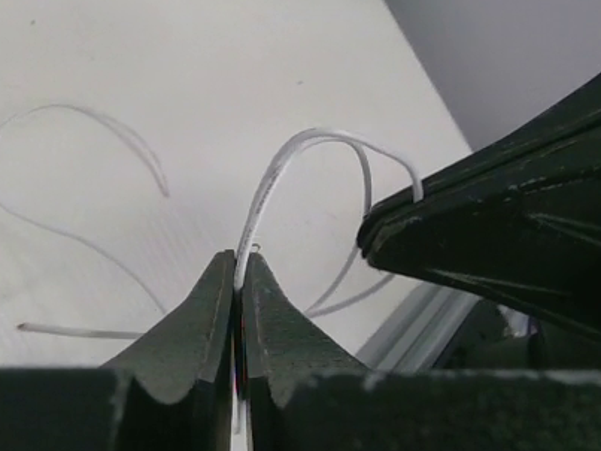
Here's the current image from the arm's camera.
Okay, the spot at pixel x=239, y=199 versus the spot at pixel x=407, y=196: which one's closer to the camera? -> Pretty sure it's the spot at pixel x=407, y=196.
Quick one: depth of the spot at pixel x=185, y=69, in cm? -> About 36.5 cm from the camera.
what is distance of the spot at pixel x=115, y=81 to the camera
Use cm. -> The spot at pixel x=115, y=81 sits about 32.0 cm away.
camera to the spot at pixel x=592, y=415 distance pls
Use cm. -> The depth is 3.4 cm.
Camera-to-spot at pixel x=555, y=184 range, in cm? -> Estimated at 13.7 cm.
